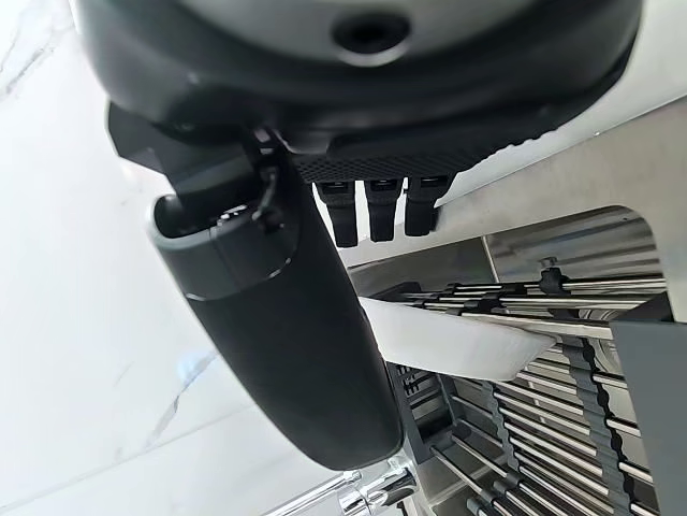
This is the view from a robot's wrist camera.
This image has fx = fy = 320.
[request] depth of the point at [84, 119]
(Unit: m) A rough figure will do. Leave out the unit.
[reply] 0.45
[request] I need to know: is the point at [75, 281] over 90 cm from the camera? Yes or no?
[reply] no
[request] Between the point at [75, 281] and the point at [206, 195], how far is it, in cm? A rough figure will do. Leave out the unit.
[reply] 50
